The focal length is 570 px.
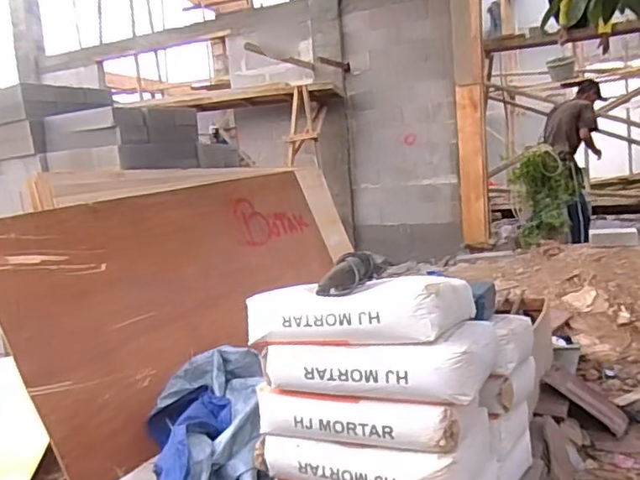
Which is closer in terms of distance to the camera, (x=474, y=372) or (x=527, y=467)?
(x=474, y=372)

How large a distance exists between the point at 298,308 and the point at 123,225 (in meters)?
1.33

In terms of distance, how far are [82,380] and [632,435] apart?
2069mm

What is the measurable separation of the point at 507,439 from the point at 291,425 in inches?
24.05

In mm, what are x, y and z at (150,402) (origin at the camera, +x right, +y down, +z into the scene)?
(-709, 681, 2370)

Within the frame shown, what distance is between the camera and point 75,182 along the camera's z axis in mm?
2468

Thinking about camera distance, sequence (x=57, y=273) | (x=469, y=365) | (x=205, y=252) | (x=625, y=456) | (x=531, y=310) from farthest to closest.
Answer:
1. (x=205, y=252)
2. (x=531, y=310)
3. (x=57, y=273)
4. (x=625, y=456)
5. (x=469, y=365)

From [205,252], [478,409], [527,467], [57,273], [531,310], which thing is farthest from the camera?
[205,252]

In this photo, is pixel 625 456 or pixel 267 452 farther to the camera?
pixel 625 456

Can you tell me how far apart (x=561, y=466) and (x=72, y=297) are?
1856mm

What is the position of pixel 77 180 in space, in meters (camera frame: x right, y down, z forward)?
(-1.069, -0.261, 2.496)

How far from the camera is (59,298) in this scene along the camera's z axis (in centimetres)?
216.8

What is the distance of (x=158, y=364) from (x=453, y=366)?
1596 millimetres

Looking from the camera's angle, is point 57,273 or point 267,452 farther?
point 57,273

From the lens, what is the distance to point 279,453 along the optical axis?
143.5 cm

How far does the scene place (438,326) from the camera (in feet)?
4.13

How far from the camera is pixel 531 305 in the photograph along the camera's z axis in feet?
8.34

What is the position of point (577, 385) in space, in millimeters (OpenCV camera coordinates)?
(992, 562, 2181)

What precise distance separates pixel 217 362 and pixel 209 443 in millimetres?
764

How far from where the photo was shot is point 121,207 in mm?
2406

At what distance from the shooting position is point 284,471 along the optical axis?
1427 millimetres

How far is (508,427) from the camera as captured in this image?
1560 mm

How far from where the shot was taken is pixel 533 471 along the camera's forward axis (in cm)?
170.9
